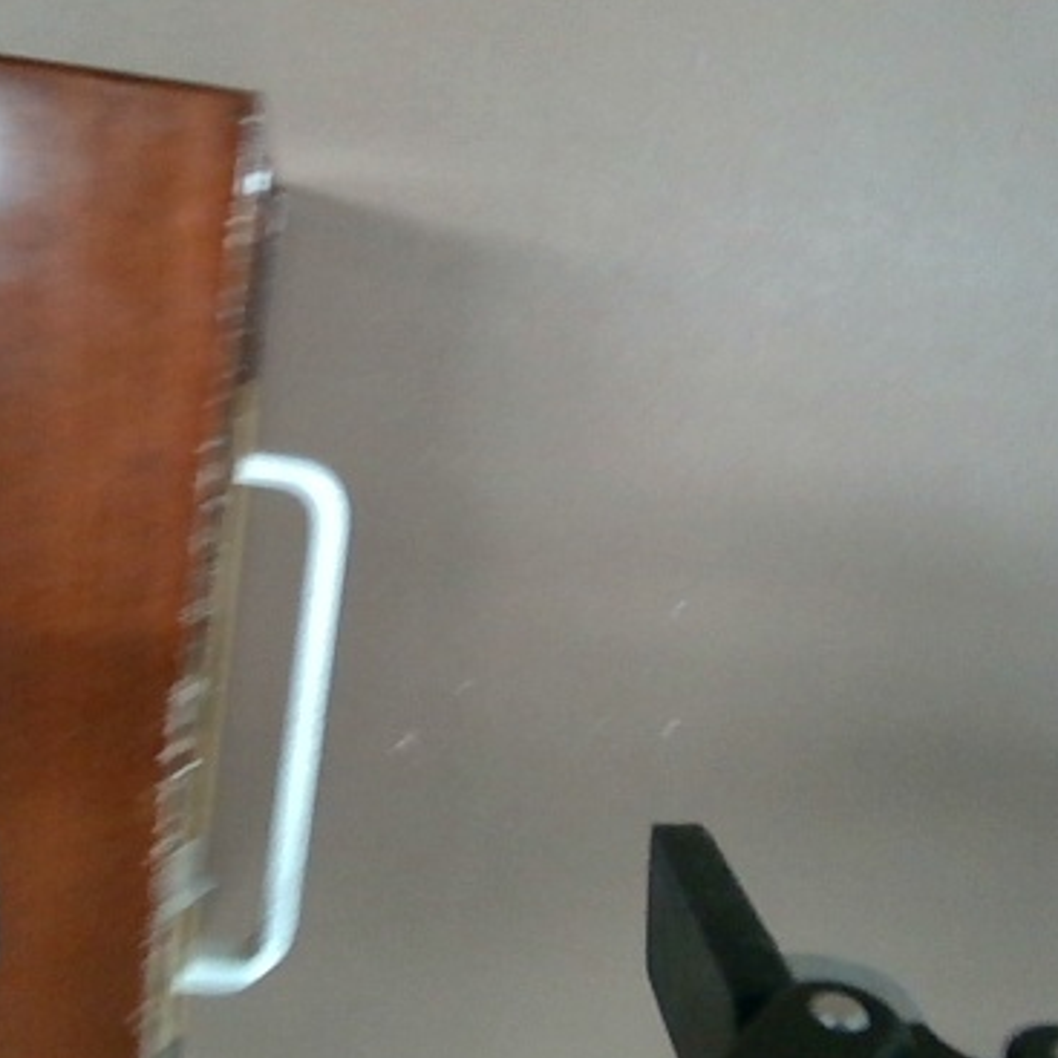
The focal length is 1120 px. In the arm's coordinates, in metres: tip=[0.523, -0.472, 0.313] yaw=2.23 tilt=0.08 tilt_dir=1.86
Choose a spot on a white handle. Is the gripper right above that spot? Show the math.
White handle: at (211, 972)
Where the gripper would land: (309, 516)
Offset right in the image ≈ -0.051 m
Offset up in the image ≈ -0.213 m
Image right, in the arm's axes = (cos(yaw), sin(yaw)) = (cos(2.23), sin(2.23)) = (-0.612, 0.790)
Image up, in the arm's axes = (-sin(yaw), cos(yaw)) = (-0.790, -0.612)
Move = offset right × image right + offset up × image up = -0.051 × (-0.612, 0.790) + (-0.213) × (-0.790, -0.612) = (0.199, 0.090) m
Target = tip + move = (0.523, -0.472) + (0.199, 0.090) = (0.722, -0.382) m
Distance to move = √(0.199² + 0.090²) = 0.218 m
Lined up (within 0.02 m)? 0.218 ≥ 0.02, so no
